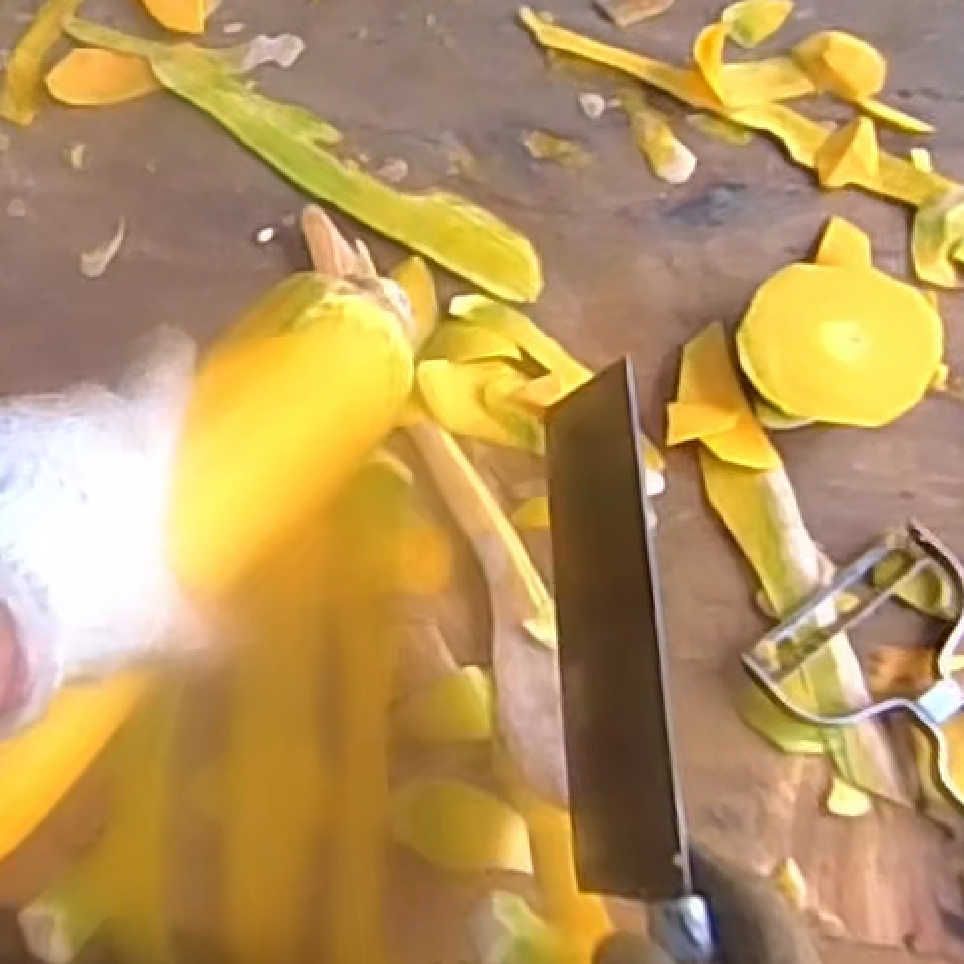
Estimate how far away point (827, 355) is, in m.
0.527
